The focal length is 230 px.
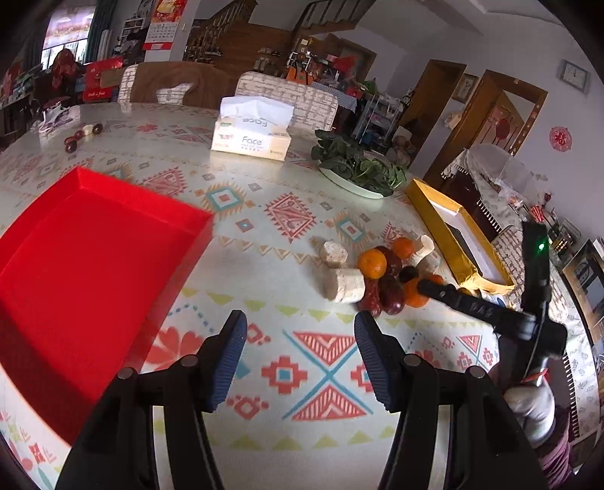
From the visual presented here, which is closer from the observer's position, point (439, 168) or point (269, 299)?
point (269, 299)

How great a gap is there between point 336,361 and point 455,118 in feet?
9.97

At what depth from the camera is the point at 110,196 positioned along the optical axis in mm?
207

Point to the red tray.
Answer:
(87,264)

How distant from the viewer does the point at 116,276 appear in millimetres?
161

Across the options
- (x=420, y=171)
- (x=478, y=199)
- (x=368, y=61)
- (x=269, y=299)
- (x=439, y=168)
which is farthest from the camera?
(x=368, y=61)

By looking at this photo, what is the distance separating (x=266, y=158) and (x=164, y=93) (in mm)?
654

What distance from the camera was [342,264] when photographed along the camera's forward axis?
262mm

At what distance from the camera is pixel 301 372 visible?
0.17 m

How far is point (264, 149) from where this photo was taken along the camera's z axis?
1.246 ft

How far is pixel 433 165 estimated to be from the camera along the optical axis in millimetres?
2407

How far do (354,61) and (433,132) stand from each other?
142.0 centimetres

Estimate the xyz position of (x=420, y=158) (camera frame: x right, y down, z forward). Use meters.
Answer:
(1.637, -1.315, 2.701)

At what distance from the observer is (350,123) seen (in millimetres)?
3580

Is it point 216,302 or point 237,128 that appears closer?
point 216,302

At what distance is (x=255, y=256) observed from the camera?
24.0 centimetres

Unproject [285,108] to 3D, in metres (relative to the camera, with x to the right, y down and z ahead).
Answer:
(-0.029, -0.266, 0.363)

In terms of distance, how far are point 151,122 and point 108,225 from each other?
367mm
